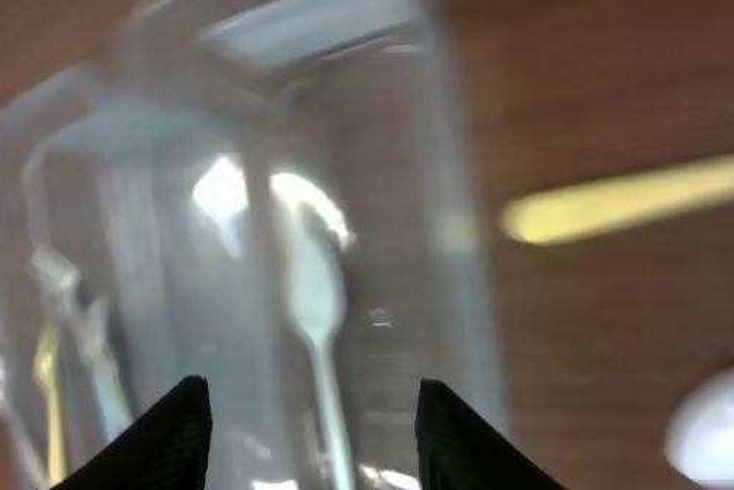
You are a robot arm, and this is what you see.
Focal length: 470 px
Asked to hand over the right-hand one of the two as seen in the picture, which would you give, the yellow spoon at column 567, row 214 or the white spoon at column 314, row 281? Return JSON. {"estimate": "the yellow spoon"}
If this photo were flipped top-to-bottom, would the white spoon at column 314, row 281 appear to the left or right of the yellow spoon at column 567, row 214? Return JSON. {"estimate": "left"}
